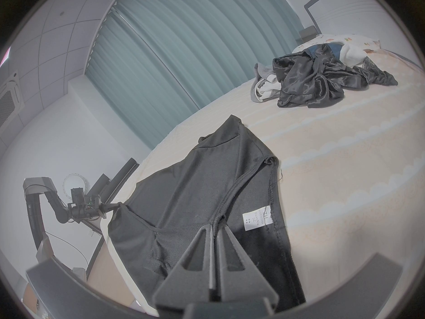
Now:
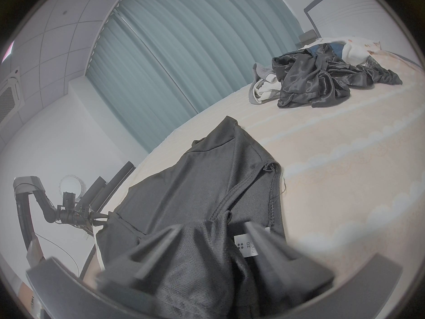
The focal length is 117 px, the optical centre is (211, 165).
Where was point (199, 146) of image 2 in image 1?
[207, 142]
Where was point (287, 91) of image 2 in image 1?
[286, 92]
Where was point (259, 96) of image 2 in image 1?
[260, 95]
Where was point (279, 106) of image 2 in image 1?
[279, 105]
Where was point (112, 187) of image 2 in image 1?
[116, 183]
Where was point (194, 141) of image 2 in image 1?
[201, 138]
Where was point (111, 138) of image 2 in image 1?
[113, 136]
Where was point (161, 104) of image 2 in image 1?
[162, 100]
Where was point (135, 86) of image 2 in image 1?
[135, 83]
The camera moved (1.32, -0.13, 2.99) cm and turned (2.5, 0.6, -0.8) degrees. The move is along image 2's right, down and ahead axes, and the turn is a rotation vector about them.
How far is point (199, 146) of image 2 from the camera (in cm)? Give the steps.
Match in image 1: (207, 142)
Lens distortion: small
With the camera's turn undone = (207, 142) rotated by (-2.5, -0.6, 0.8) degrees = (206, 147)
Shift in x = 206 - 199 = 7 px, too small to triangulate
Estimated depth ≈ 26.7 cm
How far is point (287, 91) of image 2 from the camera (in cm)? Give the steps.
Match in image 1: (286, 92)
Lens distortion: too large to triangulate
Estimated depth ≈ 19.7 cm
